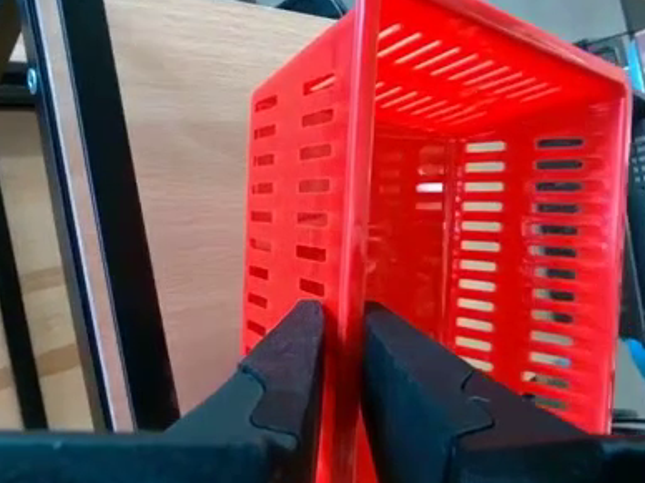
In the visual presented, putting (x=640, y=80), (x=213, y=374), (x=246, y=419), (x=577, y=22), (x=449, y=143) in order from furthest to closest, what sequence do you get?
1. (x=577, y=22)
2. (x=640, y=80)
3. (x=449, y=143)
4. (x=213, y=374)
5. (x=246, y=419)

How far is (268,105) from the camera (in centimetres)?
14.7

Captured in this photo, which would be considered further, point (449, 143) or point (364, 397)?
point (449, 143)

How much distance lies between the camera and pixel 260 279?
144mm

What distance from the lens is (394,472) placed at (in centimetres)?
8.1

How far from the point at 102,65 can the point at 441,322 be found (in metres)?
0.135

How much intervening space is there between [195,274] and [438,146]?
0.313 feet

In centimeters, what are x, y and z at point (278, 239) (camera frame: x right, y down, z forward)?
(-1.1, 0.0, 13.3)

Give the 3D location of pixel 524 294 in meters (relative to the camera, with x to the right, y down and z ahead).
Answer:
(0.064, 0.017, 0.175)

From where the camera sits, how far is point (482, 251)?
18.8cm

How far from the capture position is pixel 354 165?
0.328 ft

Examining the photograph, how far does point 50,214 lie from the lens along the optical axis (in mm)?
284

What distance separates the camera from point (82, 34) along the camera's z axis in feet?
0.403

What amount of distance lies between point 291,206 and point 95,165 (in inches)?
1.83

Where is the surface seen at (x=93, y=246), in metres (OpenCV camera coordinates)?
(-0.064, 0.001, 0.147)

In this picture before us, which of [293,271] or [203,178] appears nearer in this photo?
[293,271]

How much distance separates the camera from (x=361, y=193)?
3.95 inches

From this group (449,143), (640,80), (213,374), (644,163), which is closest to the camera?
(213,374)

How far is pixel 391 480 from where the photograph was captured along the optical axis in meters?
0.083

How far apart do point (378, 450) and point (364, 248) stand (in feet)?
0.114

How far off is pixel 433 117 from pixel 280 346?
0.392 feet

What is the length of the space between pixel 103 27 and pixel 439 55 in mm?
83

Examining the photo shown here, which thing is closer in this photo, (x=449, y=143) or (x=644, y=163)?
(x=449, y=143)
